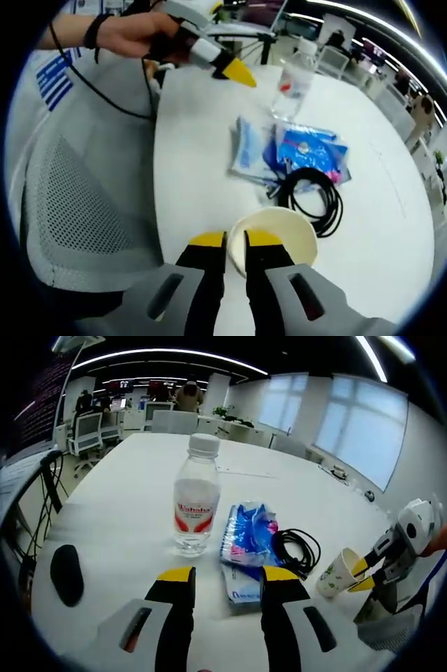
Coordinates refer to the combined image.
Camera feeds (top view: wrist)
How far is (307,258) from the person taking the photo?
91 mm

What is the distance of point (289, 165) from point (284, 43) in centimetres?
479.4

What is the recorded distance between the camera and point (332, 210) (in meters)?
0.17

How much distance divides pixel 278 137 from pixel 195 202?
153 millimetres

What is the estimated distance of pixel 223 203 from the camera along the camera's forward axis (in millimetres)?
188

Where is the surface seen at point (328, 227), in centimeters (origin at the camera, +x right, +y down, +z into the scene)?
(14.1, 8.9, 16.2)

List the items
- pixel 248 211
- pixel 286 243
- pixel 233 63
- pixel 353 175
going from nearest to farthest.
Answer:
pixel 286 243 → pixel 233 63 → pixel 248 211 → pixel 353 175

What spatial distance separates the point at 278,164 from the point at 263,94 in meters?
0.23

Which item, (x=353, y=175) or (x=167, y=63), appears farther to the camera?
(x=167, y=63)

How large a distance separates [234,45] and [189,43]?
1968 millimetres

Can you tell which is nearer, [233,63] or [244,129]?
[233,63]

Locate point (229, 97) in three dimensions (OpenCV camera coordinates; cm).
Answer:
(-0.2, -15.5, 32.2)

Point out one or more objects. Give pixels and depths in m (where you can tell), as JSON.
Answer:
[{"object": "single paper cup", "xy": [297, 239], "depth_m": 0.107}, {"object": "mesh chair", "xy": [77, 210]}]

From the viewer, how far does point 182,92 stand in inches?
12.92

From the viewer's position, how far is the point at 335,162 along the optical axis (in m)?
0.21

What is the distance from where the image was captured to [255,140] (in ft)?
0.77

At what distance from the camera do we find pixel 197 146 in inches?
9.25

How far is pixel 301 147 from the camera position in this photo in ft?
0.72
